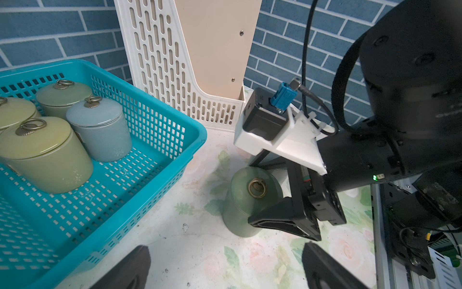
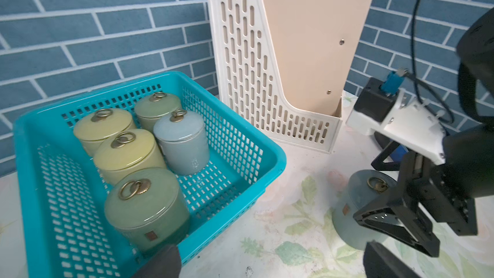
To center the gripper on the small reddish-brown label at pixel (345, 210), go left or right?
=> right
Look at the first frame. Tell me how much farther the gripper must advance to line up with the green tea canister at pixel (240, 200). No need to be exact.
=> 11 centimetres
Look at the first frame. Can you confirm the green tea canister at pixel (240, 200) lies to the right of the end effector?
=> yes
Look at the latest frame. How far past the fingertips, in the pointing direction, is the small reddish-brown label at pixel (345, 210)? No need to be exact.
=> 14 centimetres
